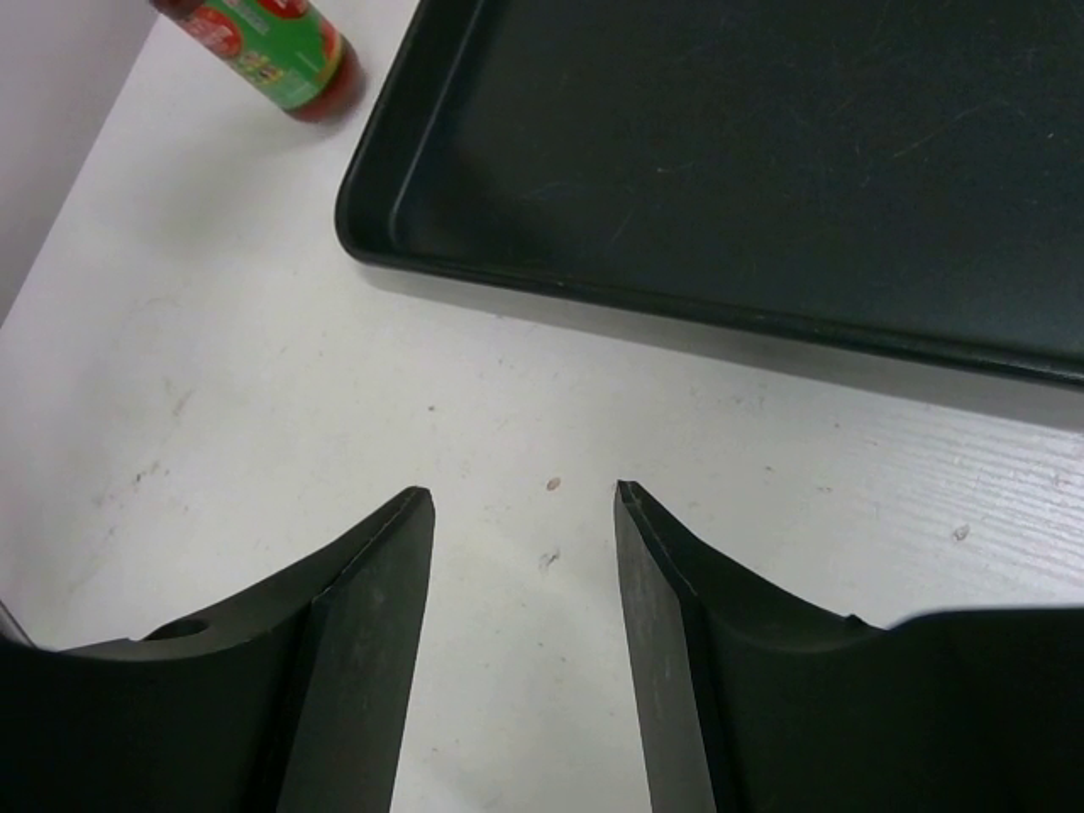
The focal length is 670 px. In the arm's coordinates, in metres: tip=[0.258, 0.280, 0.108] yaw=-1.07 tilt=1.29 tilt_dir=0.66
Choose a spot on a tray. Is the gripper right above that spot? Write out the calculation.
Tray: at (852, 173)
Where the gripper would land: (661, 555)
Offset right in the image ≈ 0.081 m
Offset up in the image ≈ 0.120 m
Image right, in the arm's axes = (cos(yaw), sin(yaw)) = (cos(-1.07), sin(-1.07)) = (0.480, -0.877)
Image up, in the arm's axes = (-sin(yaw), cos(yaw)) = (0.877, 0.480)
Move = offset right × image right + offset up × image up = 0.081 × (0.480, -0.877) + 0.120 × (0.877, 0.480) = (0.144, -0.013) m
Goal = tip + move = (0.258, 0.280) + (0.144, -0.013) = (0.402, 0.267) m
Distance to move = √(0.144² + (-0.013)²) = 0.145 m
Lined up (within 0.02 m)? 0.145 ≥ 0.02, so no
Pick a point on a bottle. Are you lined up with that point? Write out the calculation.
Bottle: at (292, 55)
Where the gripper would land: (661, 555)
Offset right in the image ≈ -0.148 m
Offset up in the image ≈ 0.251 m
Image right, in the arm's axes = (cos(yaw), sin(yaw)) = (cos(-1.07), sin(-1.07)) = (0.480, -0.877)
Image up, in the arm's axes = (-sin(yaw), cos(yaw)) = (0.877, 0.480)
Move = offset right × image right + offset up × image up = -0.148 × (0.480, -0.877) + 0.251 × (0.877, 0.480) = (0.149, 0.250) m
Goal = tip + move = (0.258, 0.280) + (0.149, 0.250) = (0.407, 0.530) m
Distance to move = √(0.149² + 0.250²) = 0.291 m
Lined up (within 0.02 m)? 0.291 ≥ 0.02, so no
